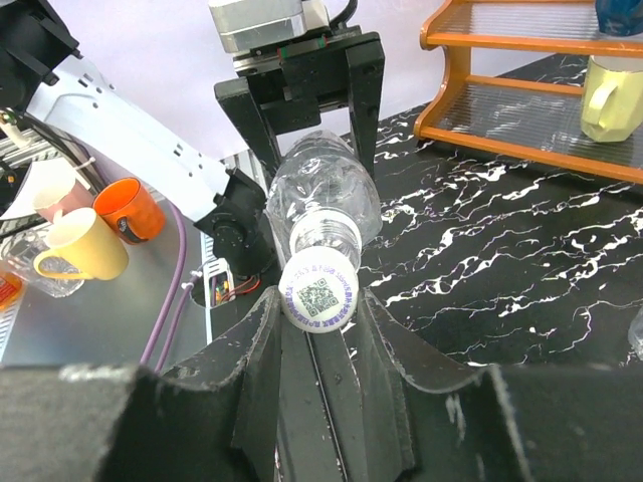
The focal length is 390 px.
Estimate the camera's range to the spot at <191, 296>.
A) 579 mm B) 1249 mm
A
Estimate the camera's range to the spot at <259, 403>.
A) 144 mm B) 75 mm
B
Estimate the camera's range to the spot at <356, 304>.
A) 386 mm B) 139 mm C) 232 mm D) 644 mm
B
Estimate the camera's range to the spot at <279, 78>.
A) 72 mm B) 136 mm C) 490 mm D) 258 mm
D
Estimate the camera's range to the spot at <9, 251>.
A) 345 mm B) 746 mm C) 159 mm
B
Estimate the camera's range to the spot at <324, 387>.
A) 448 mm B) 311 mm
A
